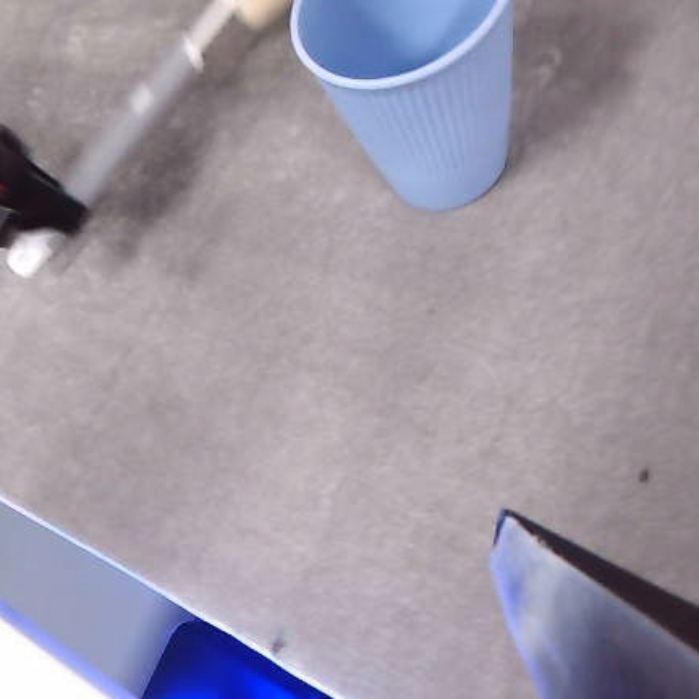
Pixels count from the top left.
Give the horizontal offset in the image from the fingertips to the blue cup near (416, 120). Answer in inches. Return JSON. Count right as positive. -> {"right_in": 2.6}
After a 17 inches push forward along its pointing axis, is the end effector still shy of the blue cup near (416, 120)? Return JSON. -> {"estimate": false}
